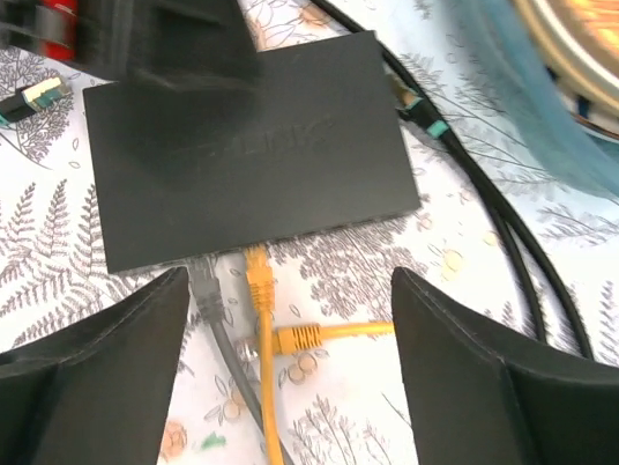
What depth does the camera see the spot at pixel column 207, row 273 at?
227 millimeters
What depth does the camera see the spot at pixel column 117, row 206 at?
223 millimeters
What depth does the camera see the spot at pixel column 170, row 308 at?
123 millimeters
